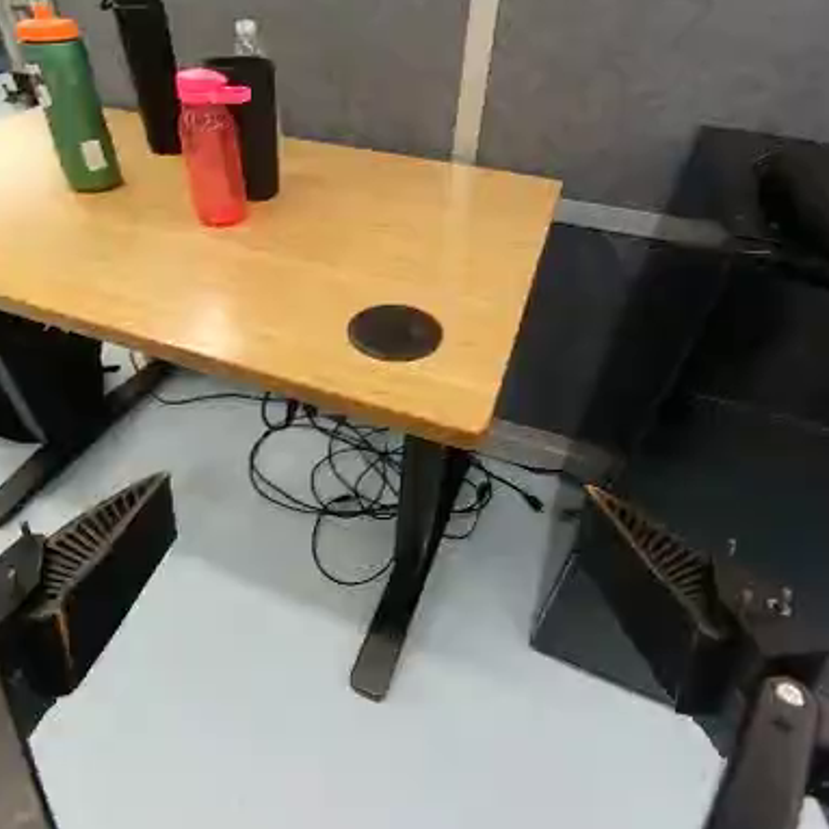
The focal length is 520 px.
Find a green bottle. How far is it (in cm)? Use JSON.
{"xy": [74, 109], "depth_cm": 67.5}
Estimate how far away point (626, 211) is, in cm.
85.6
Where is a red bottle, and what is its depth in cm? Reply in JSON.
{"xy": [211, 159], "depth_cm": 62.4}
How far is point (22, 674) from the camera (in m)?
0.110
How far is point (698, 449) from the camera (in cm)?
57.1
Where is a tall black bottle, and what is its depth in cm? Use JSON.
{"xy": [148, 68], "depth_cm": 79.1}
